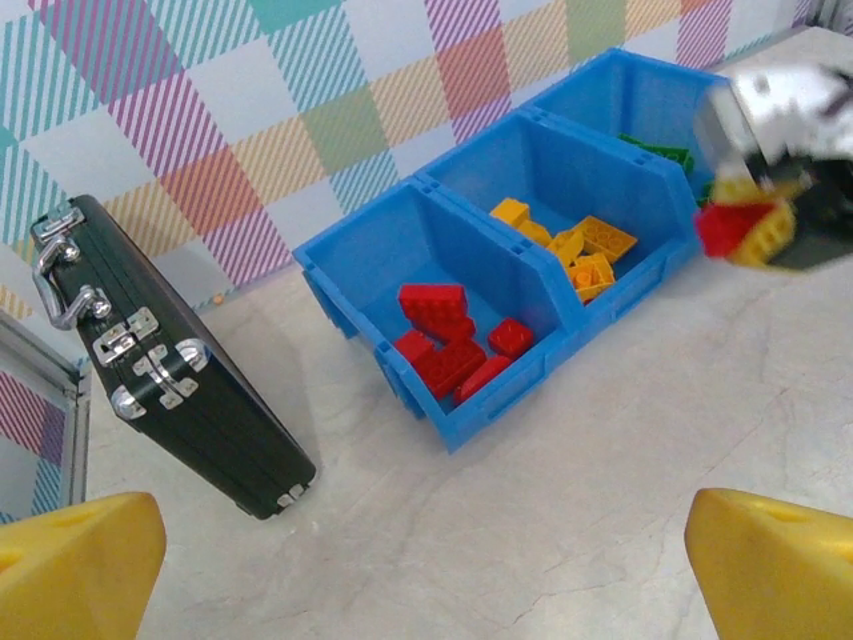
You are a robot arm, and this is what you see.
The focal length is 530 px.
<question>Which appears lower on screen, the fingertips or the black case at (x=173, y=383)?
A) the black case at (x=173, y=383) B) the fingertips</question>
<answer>B</answer>
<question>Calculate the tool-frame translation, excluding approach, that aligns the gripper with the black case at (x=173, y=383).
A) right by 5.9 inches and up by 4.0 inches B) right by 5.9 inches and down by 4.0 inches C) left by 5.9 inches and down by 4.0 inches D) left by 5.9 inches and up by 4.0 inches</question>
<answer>C</answer>
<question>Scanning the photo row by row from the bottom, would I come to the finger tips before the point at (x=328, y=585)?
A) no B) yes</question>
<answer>A</answer>
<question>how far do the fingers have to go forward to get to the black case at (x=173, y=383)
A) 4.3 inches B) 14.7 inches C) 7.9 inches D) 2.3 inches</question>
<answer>C</answer>
